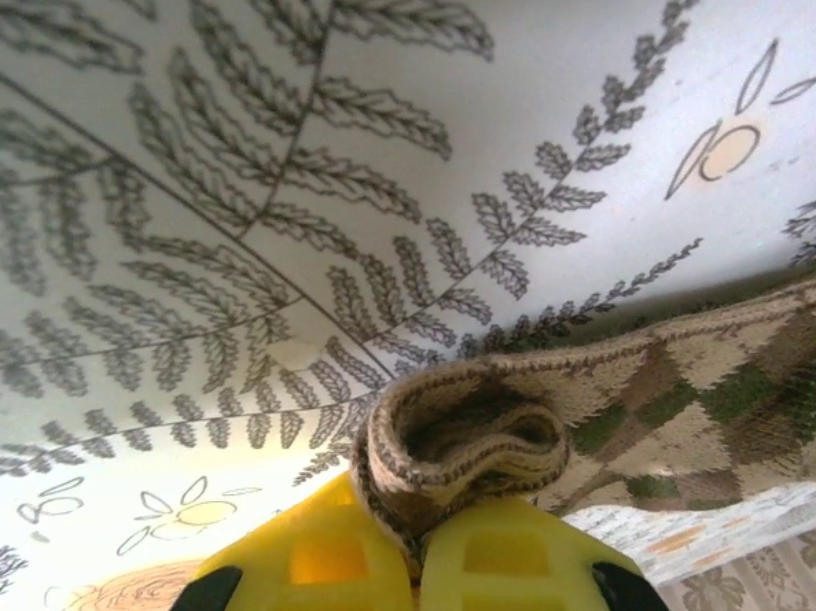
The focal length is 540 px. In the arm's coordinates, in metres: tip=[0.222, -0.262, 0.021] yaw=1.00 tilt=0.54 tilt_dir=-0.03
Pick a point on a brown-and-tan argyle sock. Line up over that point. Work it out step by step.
Brown-and-tan argyle sock: pixel (677, 389)
Going straight down, the gripper lands at: (399, 447)
Gap right in the image ≈ 0.048 m
Gap up in the image ≈ 0.013 m
Image right, in the arm's axes = (cos(yaw), sin(yaw)) = (cos(1.00), sin(1.00)) = (0.540, 0.841)
Image up, in the arm's axes = (-sin(yaw), cos(yaw)) = (-0.841, 0.540)
Move = gap right × image right + gap up × image up = 0.048 × (0.540, 0.841) + 0.013 × (-0.841, 0.540) = (0.015, 0.047) m
Target = tip + move = (0.222, -0.262) + (0.015, 0.047) = (0.237, -0.215) m
Distance to move = √(0.015² + 0.047²) = 0.049 m
Lined up to begin with (within 0.02 m)? 0.049 ≥ 0.02, so no
